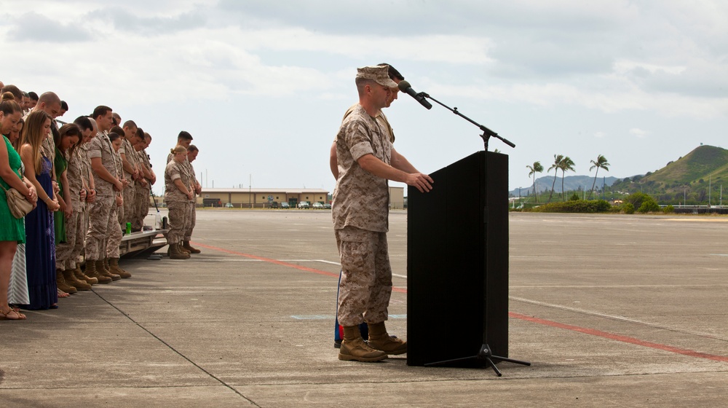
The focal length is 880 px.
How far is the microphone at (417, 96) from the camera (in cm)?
597.3
